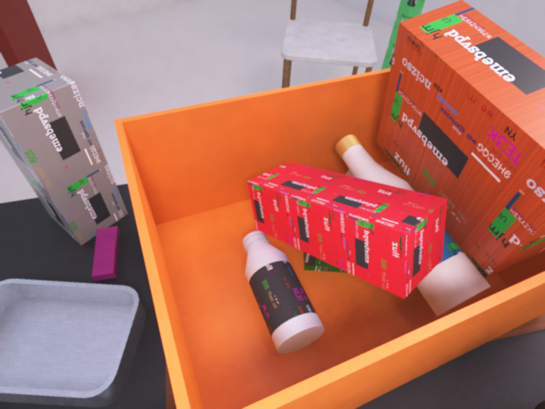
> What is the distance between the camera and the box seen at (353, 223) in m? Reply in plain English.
The box seen at (353, 223) is at a depth of 0.309m.
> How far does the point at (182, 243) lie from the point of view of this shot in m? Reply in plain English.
The photo places the point at (182, 243) at a depth of 0.466m.
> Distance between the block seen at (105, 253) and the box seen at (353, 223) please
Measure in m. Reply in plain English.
The segment joining the block seen at (105, 253) and the box seen at (353, 223) has a length of 0.310m.
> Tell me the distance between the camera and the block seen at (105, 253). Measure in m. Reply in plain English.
From the lens, the block seen at (105, 253) is about 0.441m away.
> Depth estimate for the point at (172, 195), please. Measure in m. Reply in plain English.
The depth at the point at (172, 195) is 0.457m.
